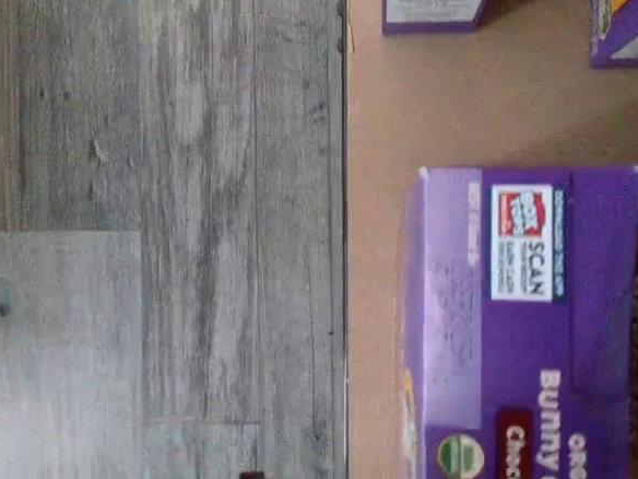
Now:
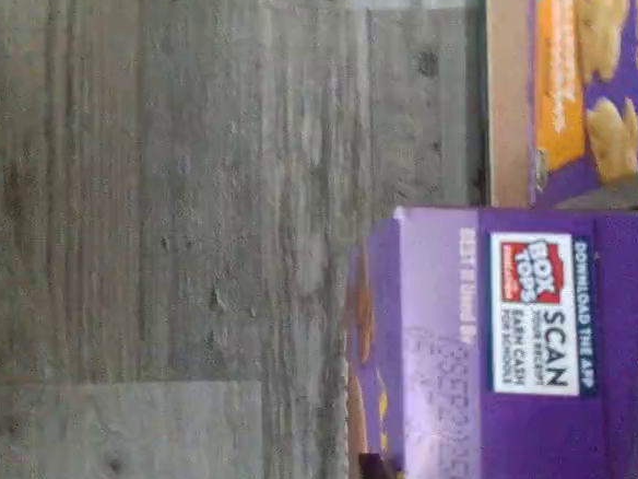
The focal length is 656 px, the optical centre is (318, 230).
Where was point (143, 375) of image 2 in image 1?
[26, 224]
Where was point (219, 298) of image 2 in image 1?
[97, 149]
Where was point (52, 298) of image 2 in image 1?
out of view
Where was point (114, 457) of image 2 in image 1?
[1, 302]
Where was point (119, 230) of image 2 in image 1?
out of view
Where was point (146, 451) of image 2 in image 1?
[31, 296]
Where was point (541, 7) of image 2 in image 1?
out of view
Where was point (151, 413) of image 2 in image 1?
[34, 261]
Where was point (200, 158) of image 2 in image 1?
[76, 4]
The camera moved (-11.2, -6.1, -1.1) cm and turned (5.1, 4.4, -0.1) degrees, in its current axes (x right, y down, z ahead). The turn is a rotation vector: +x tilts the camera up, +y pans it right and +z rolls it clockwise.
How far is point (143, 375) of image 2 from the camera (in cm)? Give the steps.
In image 1: (26, 224)
Lens distortion: small
With the camera's turn undone = (26, 224) rotated by (-5.1, -4.4, 0.1) degrees = (-38, 283)
Shift in x = -38 - 143 = -181 px
Pixels from centre = -38 - 318 = -356 px
Depth = (focal length × move right - pixels from centre × move ahead) / shift = (656 × (-11.2) - (-356) × (-1.1)) / (-181) = (-7347.2 - 391.6) / (-181) = -7738.8 / (-181) = 42.8 cm
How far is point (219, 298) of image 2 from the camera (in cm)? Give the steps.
In image 1: (97, 149)
Lens distortion: small
With the camera's turn undone = (97, 149) rotated by (-5.1, -4.4, 0.1) degrees = (41, 206)
Shift in x = 41 - 219 = -178 px
Pixels from centre = 41 - 318 = -277 px
Depth = (focal length × move right - pixels from centre × move ahead) / shift = (656 × (-11.2) - (-277) × (-1.1)) / (-178) = (-7347.2 - 304.7) / (-178) = -7651.9 / (-178) = 43.0 cm
